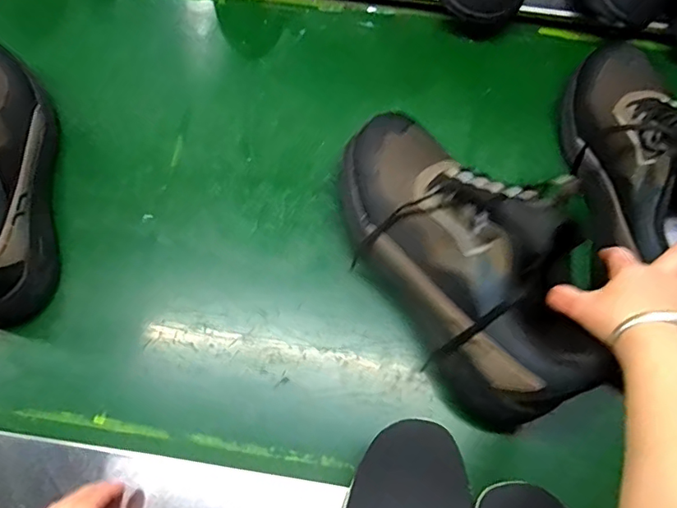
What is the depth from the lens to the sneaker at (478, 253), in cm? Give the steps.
Opposite edges: (407, 115), (475, 425)
Physical size parallel to the image plane ≈ 28.1 cm
Apparent size = sqrt((475 - 407)^2 + (425 - 115)^2) = 317 px
Focal length ≈ 510 px
Depth = focal length * physical size / apparent size = 510 * 28.1 / 317 = 45.2 cm
